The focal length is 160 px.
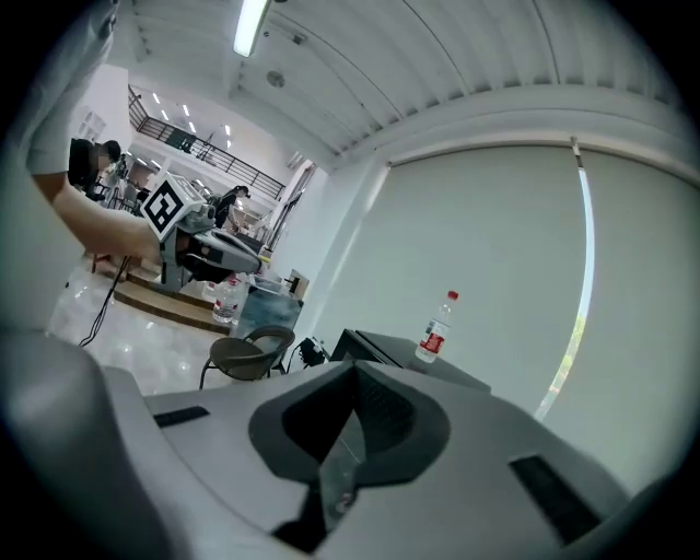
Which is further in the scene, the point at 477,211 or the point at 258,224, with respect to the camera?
the point at 258,224

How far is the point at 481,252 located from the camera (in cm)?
78.4

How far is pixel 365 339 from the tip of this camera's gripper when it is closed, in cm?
36.4

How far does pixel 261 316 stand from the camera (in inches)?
51.79

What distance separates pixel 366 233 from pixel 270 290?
1.055m

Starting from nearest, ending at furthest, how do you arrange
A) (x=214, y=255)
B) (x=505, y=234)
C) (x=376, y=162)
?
(x=214, y=255)
(x=505, y=234)
(x=376, y=162)

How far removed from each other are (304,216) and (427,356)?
8.898ft

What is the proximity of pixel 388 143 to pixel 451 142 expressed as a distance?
2.298 ft

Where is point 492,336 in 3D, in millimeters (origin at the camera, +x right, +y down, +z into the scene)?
(662, 265, 638)

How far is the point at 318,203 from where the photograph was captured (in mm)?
2255

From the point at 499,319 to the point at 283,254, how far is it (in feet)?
9.468

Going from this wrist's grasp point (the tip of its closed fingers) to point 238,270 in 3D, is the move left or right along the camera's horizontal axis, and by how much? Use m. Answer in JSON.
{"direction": "left", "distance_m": 0.158}

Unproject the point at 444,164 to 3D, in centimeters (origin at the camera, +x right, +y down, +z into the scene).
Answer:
(75.2, -98.2, 112.0)

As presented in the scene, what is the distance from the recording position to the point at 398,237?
126.0 cm

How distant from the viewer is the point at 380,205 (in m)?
1.563

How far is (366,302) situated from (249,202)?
6.496m

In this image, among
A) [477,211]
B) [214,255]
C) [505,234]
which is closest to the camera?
[214,255]

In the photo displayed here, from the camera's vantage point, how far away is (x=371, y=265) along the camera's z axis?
1.385m

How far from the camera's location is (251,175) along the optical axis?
5.015 metres

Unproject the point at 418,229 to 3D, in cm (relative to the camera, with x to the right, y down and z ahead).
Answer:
(46.8, -38.6, 114.7)

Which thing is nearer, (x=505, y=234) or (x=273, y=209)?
(x=505, y=234)

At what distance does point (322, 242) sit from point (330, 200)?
659 mm

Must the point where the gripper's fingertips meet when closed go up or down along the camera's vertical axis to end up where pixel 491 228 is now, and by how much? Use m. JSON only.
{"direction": "up", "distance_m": 0.359}

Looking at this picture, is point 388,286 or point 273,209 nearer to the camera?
point 388,286

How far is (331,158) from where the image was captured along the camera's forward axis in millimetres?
2294

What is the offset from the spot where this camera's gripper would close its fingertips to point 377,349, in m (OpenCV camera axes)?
(0.067, 0.125, 0.305)

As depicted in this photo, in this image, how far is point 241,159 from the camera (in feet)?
15.006
